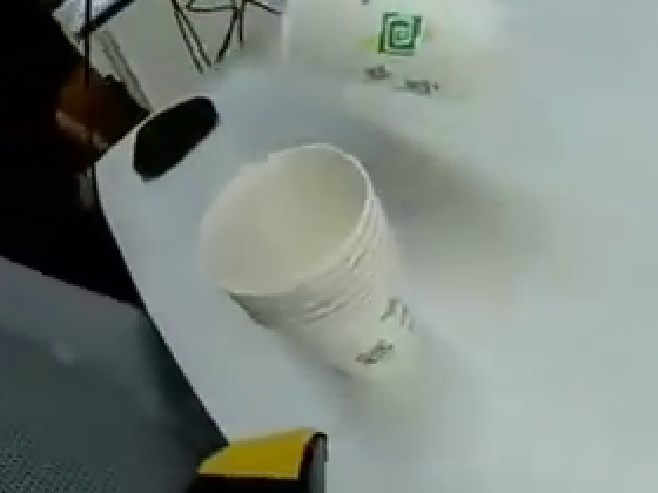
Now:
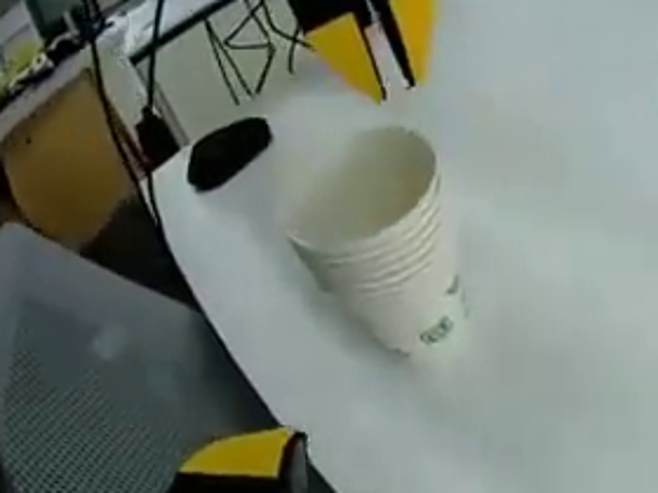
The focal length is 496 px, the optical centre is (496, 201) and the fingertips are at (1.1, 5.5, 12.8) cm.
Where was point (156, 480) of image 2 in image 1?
[109, 491]
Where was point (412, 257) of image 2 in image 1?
[342, 290]
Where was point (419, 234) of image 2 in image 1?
[349, 267]
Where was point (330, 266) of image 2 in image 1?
[256, 302]
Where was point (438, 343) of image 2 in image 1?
[378, 364]
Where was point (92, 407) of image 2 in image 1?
[39, 426]
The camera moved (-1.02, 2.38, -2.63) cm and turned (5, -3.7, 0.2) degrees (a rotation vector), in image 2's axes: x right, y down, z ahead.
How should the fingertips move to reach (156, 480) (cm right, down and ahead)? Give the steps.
Same point in image 1: (109, 491)
Lens distortion: too large to triangulate
Depth ≈ 18.2 cm
Right of the camera ≈ -17.7 cm
Down from the camera ≈ 14.6 cm
From the fingertips = (right, down, depth) - fingertips = (-17.7, 14.6, 18.2) - (1.1, 5.5, 12.8) = (-18.8, 9.1, 5.4) cm
Is that point where the fingertips would close? no
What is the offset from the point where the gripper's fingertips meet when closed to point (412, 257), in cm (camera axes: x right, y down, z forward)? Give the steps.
Same point in image 1: (342, 290)
Lens distortion: small
With the camera's turn undone = (342, 290) rotated by (-5, 3.7, -0.2) degrees = (374, 334)
Disparity in y = 334 - 257 = 77 px
Pixels from centre = 334 - 201 = 133 px
Depth = (focal length × move down - pixels from centre × move ahead) / disparity = (496 × 2.38 - 133 × (-2.63)) / 77 = (1180.48 - (-349.79)) / 77 = 1530.27 / 77 = 19.9 cm
Right of the camera = (x - centre x) × depth / focal length = (412 - 496) × 19.9 / 496 = -3.4 cm
Down from the camera = (y - centre y) × depth / focal length = (257 - 201) × 19.9 / 496 = 2.2 cm
From the fingertips = (right, down, depth) - fingertips = (-3.4, 2.2, 19.9) - (1.1, 5.5, 12.8) = (-4.5, -3.3, 7.1) cm
Is that point where the fingertips would close? no
